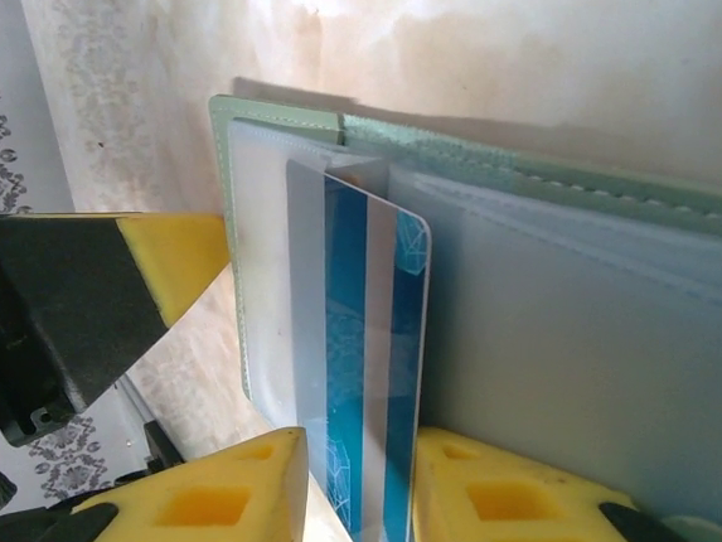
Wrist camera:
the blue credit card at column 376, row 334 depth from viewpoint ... 9 cm
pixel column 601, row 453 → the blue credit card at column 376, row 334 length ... 4 cm
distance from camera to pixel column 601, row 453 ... 7 cm
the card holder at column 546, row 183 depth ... 7 cm
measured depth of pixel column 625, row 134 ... 6 cm
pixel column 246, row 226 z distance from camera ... 14 cm
